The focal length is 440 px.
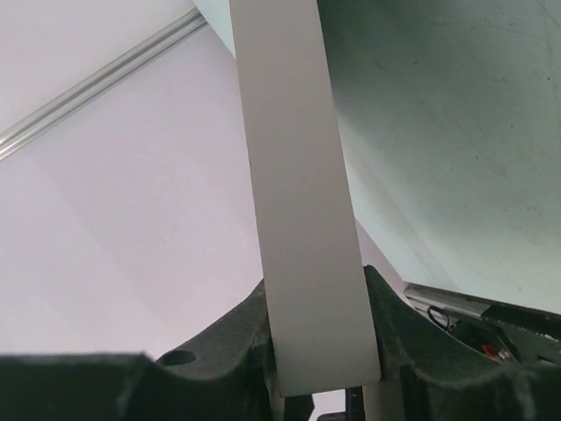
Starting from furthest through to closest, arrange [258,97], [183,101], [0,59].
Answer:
1. [183,101]
2. [0,59]
3. [258,97]

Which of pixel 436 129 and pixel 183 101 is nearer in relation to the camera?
pixel 436 129

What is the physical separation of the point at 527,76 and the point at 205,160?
0.767 meters

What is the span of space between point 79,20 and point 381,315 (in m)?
0.831

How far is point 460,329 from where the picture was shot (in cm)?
59.5

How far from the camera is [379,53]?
1.130ft

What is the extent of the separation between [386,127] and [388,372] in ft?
1.246

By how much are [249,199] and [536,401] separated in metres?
0.902

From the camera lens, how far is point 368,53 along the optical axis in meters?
0.363

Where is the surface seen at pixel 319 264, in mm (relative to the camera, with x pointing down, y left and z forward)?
(12, -9, 99)

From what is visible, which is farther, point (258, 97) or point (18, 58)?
point (18, 58)

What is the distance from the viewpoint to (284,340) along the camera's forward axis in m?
0.096

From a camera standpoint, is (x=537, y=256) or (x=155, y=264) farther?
(x=155, y=264)

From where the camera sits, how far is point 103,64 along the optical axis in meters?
0.900

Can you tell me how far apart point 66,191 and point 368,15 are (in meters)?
0.769

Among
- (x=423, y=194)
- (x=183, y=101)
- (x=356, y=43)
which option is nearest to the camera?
(x=356, y=43)

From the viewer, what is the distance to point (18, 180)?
2.973 feet

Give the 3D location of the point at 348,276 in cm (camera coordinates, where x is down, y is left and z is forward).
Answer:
(1.5, -1.6, 9.7)

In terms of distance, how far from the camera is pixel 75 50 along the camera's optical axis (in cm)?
82.5

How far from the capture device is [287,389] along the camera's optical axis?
9.4 cm

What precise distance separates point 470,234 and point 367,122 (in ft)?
0.526

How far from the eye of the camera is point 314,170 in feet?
0.336

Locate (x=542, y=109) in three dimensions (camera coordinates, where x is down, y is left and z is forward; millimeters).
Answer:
(-55, -143, 222)
